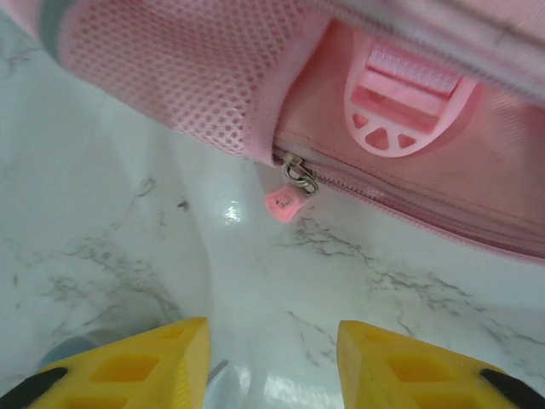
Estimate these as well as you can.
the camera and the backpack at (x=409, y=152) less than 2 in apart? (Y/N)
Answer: N
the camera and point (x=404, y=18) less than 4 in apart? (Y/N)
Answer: Y
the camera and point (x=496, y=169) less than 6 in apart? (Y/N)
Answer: Y
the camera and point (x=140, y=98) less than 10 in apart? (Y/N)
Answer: Y
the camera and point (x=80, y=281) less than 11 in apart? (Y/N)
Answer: Y
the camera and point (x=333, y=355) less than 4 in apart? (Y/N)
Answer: N
